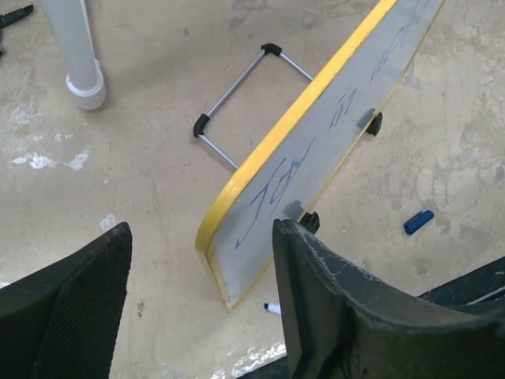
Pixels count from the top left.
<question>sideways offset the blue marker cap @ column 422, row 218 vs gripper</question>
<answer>23.5 centimetres right</answer>
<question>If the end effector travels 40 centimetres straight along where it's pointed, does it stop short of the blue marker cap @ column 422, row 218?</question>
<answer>No</answer>
